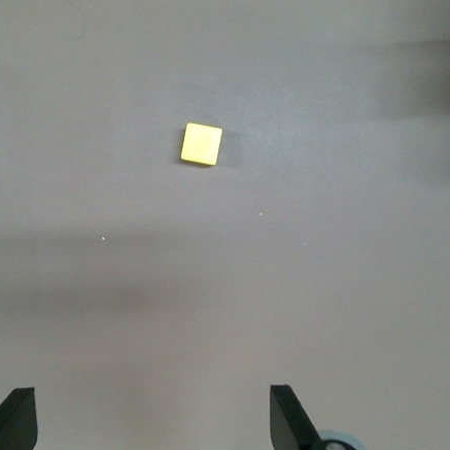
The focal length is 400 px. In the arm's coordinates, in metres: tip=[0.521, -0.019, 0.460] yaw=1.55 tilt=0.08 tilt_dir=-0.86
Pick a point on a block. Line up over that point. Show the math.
Block: at (202, 143)
Spot straight below the gripper: (187, 236)
Offset right in the image ≈ 0.022 m
Offset up in the image ≈ 0.136 m
Image right, in the arm's axes = (cos(yaw), sin(yaw)) = (cos(1.55), sin(1.55)) = (0.021, 1.000)
Image up, in the arm's axes = (-sin(yaw), cos(yaw)) = (-1.000, 0.021)
Move = offset right · image right + offset up · image up = 0.022 · (0.021, 1.000) + 0.136 · (-1.000, 0.021) = (-0.136, 0.025) m
Goal = tip + move = (0.521, -0.019) + (-0.136, 0.025) = (0.385, 0.006) m
Length of the move = √((-0.136)² + 0.025²) = 0.138 m
Already lined up (within 0.02 m)? 0.138 ≥ 0.02, so no
